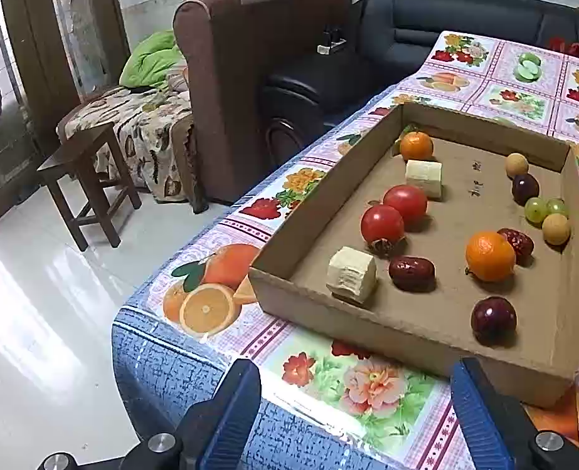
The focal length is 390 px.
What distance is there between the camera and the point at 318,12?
1552 mm

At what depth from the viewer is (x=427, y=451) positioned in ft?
0.54

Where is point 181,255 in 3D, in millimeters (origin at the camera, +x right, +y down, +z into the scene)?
(-90, 16, 315)

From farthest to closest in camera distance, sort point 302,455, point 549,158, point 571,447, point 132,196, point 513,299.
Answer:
point 132,196
point 549,158
point 513,299
point 302,455
point 571,447

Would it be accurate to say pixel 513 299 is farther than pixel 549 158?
No

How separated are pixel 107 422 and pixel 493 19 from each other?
2048mm

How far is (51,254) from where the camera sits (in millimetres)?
1780

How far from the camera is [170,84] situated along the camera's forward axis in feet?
6.54

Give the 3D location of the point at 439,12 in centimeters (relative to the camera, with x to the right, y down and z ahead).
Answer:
(59.3, -97.5, 137.3)

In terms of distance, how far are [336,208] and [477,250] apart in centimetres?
12.8

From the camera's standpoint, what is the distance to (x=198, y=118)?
147.2 cm

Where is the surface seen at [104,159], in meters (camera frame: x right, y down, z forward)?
(-0.957, -0.393, 1.802)

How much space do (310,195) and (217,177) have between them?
4.595 feet

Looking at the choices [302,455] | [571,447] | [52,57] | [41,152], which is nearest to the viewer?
[571,447]

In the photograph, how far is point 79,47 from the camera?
2492 mm

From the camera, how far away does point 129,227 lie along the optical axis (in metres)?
1.78

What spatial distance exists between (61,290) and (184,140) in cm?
87.3

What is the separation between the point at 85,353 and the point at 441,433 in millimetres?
1417

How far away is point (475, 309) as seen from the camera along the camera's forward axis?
210 mm

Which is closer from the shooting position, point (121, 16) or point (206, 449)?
point (206, 449)

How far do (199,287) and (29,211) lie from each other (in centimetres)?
261.2

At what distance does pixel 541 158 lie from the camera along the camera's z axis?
35.0 cm
